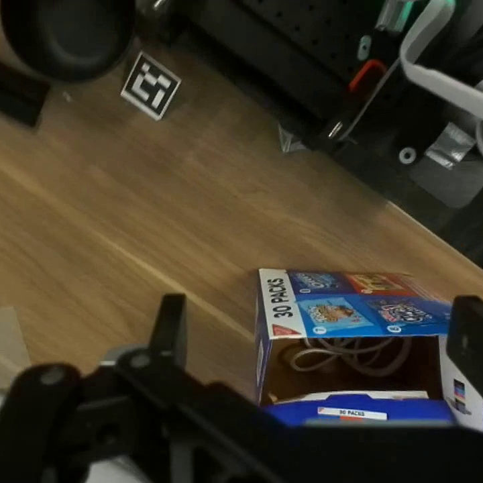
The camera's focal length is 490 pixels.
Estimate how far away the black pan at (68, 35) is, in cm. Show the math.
True span ≈ 15.3 cm
Edge pixels: (7, 40), (131, 40)
Apparent span = 131 - 7 = 124 px
Distance from the camera = focal length · true span / apparent span = 490 · 15.3 / 124 = 60.5 cm
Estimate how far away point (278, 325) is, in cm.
55.4
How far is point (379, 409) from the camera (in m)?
0.588
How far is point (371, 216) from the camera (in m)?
0.716
